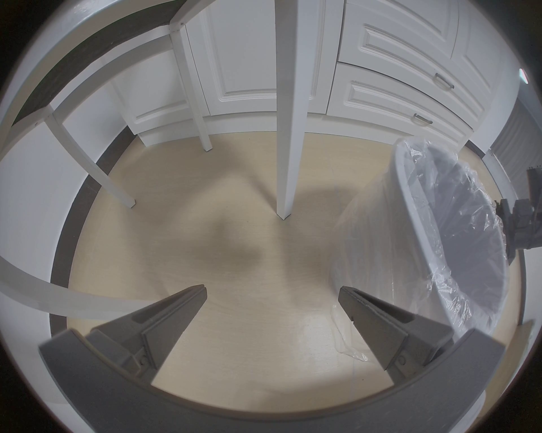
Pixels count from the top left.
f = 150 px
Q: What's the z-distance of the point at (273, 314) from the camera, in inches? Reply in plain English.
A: The camera is separated from the point at (273, 314) by 9.7 inches.
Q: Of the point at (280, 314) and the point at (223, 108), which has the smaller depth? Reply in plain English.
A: The nearer to the camera, of the point at (280, 314) and the point at (223, 108), is the point at (280, 314).
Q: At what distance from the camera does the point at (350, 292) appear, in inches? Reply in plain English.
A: The camera is separated from the point at (350, 292) by 3.1 inches.
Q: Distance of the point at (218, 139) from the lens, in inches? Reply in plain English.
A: The distance between the lens and the point at (218, 139) is 19.7 inches.
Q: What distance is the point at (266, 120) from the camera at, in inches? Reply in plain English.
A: In this image, the depth of the point at (266, 120) is roughly 18.4 inches.
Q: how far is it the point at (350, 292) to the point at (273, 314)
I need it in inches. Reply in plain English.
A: The real-world distance between the point at (350, 292) and the point at (273, 314) is approximately 8.7 inches.
